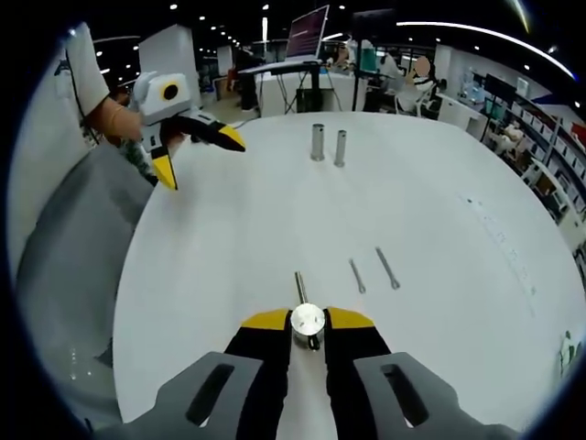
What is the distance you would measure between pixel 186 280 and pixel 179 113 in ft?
0.752

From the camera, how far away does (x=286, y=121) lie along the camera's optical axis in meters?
0.488

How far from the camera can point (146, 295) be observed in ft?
0.524

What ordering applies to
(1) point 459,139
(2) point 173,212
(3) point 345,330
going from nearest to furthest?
(3) point 345,330 < (2) point 173,212 < (1) point 459,139

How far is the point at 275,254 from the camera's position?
203 millimetres

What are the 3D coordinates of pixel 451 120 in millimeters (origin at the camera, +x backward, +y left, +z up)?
(-2060, -2353, 1624)

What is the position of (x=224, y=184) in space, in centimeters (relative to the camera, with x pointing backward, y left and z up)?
(-29.2, 12.7, 6.2)

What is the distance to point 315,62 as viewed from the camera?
463 mm

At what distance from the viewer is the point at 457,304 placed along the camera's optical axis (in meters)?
0.148

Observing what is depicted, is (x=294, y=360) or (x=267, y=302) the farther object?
(x=267, y=302)

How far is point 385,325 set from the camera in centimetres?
14.7

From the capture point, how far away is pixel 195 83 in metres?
3.012

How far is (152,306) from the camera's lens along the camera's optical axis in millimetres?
152

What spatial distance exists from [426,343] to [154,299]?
287mm

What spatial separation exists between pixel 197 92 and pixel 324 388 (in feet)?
16.781

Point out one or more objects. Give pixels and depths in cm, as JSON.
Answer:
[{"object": "cotter pin", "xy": [299, 282], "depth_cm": 17.8}]

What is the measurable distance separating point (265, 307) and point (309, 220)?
0.381ft

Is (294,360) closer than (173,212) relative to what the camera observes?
Yes
